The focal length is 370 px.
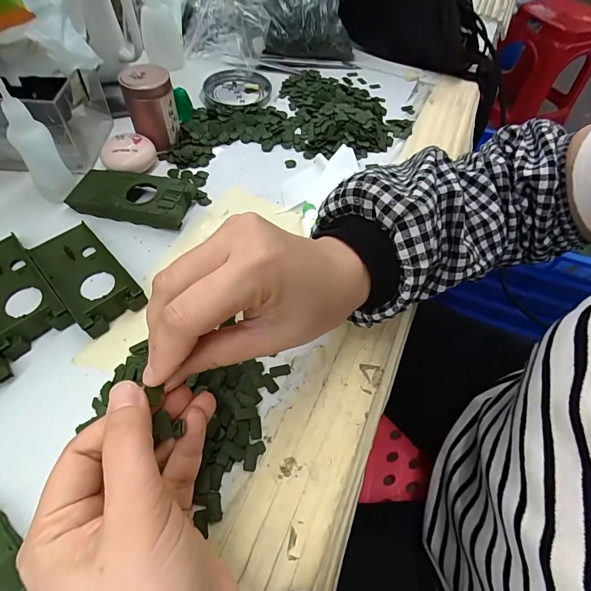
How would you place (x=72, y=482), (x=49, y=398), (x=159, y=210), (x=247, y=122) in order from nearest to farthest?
(x=72, y=482)
(x=49, y=398)
(x=159, y=210)
(x=247, y=122)

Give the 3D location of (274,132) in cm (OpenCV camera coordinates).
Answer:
(-2.2, -17.3, 38.8)

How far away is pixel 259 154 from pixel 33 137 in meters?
0.195

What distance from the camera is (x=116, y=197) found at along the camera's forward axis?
306mm

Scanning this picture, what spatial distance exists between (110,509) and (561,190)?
329 millimetres

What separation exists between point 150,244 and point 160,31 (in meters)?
0.297

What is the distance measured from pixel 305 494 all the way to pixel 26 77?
425mm

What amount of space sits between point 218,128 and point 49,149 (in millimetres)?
159

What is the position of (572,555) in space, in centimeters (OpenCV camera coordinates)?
(12.7, 11.9, 16.9)

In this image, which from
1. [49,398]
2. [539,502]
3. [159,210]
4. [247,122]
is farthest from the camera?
[247,122]

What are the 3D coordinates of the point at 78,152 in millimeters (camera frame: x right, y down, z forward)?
(-199, -131, 333)

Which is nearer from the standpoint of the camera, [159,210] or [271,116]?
[159,210]

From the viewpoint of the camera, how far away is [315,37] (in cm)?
46.8

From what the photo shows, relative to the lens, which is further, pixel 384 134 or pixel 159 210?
pixel 384 134

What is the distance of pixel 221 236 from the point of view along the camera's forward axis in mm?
167

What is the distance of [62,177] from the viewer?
31.7 cm

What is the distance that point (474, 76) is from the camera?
48.1 centimetres

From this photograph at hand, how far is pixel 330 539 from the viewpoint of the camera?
0.200m

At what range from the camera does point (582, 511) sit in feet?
0.574

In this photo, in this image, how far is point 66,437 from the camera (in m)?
0.222

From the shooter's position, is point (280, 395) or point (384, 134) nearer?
point (280, 395)

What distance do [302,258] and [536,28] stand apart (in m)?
2.031

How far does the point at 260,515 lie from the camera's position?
0.204m
